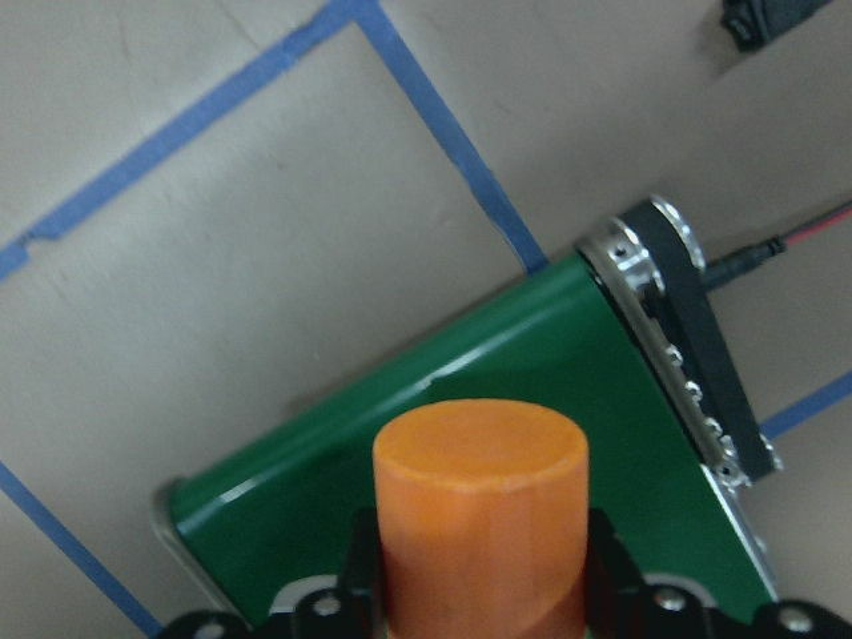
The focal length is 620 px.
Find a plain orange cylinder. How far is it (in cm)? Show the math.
Location: (483, 478)
Edge pixels: (378, 519), (586, 519)
Size in the image = 586 - 378 = 208 px
Real size ≈ 4.4 cm
Distance = focal length * real size / size in the image = 620 * 4.4 / 208 = 13.1 cm
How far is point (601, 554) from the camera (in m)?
0.13
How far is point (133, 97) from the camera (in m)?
0.23
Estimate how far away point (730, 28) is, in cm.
21.8
